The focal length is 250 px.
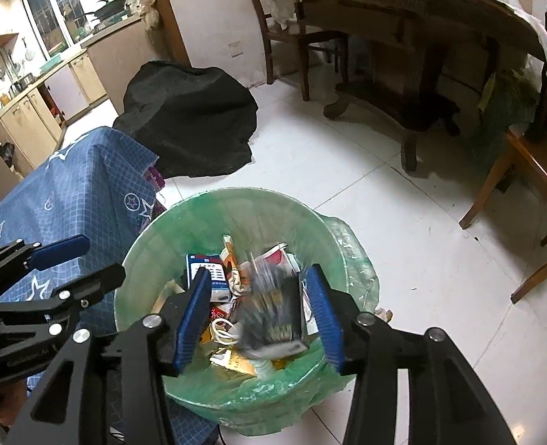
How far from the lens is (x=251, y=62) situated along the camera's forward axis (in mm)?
1418

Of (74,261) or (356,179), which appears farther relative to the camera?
(356,179)

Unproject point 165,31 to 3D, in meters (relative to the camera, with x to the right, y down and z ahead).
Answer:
(-0.636, -1.144, 1.051)

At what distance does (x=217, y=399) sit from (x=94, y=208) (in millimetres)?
321

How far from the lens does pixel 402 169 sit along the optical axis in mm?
912

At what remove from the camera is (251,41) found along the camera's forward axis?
130.4 cm

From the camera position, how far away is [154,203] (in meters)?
0.52

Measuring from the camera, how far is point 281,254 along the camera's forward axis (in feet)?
0.98

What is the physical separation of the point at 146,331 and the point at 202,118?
1.19 meters

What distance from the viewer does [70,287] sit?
10.1 centimetres

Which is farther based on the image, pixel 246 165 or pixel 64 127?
pixel 64 127

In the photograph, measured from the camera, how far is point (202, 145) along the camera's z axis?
3.464 feet

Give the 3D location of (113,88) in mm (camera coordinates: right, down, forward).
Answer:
(-1068, -897, 1231)

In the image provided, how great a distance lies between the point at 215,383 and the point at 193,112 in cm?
112.9

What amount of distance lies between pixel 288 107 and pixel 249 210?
119.9 cm

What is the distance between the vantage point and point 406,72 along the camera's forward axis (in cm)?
76.1

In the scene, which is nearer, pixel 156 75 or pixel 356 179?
pixel 356 179

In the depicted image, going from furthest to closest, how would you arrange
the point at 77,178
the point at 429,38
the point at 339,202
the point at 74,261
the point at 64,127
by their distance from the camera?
the point at 64,127 > the point at 339,202 > the point at 429,38 > the point at 77,178 > the point at 74,261

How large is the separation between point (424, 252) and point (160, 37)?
1.81m

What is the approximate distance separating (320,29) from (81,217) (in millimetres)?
1512

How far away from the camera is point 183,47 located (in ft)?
3.65

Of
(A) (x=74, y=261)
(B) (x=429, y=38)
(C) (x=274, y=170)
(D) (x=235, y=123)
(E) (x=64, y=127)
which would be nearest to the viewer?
(A) (x=74, y=261)

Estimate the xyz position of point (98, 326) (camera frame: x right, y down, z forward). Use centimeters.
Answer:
(-19.5, 12.1, 21.0)
